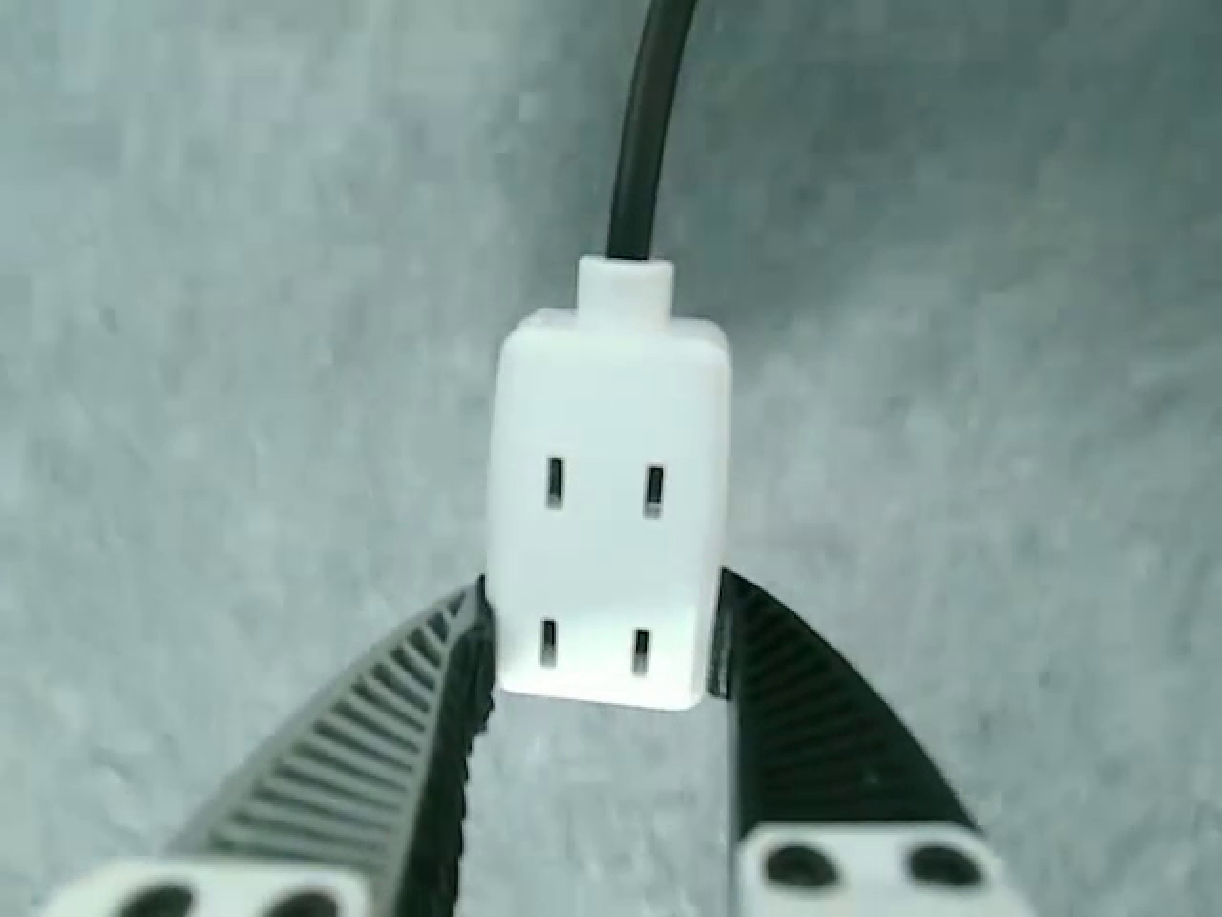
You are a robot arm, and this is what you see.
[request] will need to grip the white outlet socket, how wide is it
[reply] 3.1 cm
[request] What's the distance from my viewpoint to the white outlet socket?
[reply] 10.9 cm
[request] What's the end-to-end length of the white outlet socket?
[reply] 5.9 cm
